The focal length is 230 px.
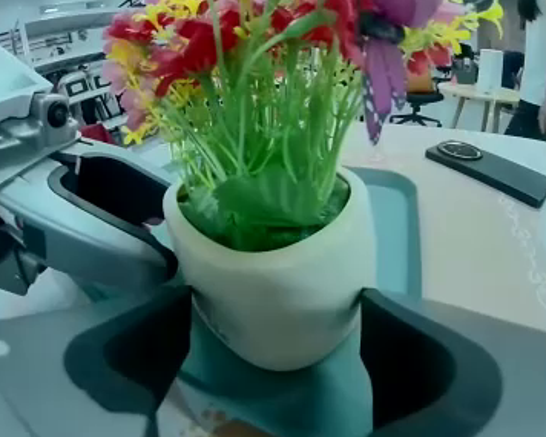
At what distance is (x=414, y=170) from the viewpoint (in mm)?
260

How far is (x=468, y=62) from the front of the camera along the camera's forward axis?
105.0 centimetres

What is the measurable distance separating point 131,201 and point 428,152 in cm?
35.5

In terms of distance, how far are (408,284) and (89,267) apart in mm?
189

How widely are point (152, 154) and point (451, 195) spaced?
0.518 meters

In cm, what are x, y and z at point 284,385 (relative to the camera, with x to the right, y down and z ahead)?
(0.6, 8.6, 10.9)

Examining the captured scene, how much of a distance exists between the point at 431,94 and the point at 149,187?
302.0 cm

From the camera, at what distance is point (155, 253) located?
0.112 m

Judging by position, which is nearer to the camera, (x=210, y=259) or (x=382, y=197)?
(x=210, y=259)

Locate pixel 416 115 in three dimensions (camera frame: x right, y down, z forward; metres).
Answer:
(1.765, -1.202, 2.374)

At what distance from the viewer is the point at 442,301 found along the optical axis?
0.133m

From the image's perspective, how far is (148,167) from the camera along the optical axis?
16.2 centimetres

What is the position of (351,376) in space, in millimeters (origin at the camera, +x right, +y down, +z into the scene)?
(39, 82, 108)

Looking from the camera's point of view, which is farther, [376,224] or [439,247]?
[376,224]

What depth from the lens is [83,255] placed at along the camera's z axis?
0.097 metres

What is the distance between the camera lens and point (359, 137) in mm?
372

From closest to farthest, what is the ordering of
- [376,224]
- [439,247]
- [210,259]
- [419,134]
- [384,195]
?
[210,259] → [439,247] → [376,224] → [384,195] → [419,134]

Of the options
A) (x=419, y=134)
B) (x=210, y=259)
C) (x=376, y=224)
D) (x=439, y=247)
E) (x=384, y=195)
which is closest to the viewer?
(x=210, y=259)

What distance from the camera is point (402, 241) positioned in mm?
176

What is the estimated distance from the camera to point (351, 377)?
0.351 feet

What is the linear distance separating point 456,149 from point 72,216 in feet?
1.333

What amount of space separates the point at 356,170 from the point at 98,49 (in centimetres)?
287.8
